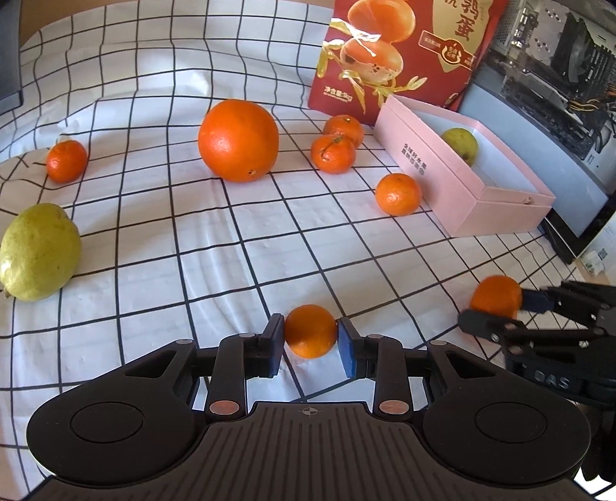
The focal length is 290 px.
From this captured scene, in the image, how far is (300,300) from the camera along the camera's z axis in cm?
18.7

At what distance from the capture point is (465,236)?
27.3 centimetres

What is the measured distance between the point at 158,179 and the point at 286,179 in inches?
4.78

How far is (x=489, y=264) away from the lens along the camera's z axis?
0.841 feet

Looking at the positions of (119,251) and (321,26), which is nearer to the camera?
(119,251)

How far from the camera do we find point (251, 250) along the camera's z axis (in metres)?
0.205

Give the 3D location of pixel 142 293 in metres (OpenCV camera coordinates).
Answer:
(-0.107, 0.025, 0.163)

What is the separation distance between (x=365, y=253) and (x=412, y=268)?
0.140 ft

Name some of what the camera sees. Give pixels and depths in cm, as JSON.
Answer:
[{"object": "small mandarin", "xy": [310, 330], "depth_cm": 13.9}, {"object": "red snack bag", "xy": [400, 50], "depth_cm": 30.2}]

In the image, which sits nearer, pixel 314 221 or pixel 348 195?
pixel 314 221

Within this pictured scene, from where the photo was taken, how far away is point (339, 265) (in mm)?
213

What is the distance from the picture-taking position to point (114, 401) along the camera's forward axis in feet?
0.174

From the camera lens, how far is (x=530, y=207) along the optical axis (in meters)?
0.271

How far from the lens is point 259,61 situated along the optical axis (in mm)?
331

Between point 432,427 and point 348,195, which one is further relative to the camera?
point 348,195

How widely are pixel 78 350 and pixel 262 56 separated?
0.412 meters

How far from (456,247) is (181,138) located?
1.027 ft

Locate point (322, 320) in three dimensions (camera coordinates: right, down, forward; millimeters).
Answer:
(7, 33, 142)
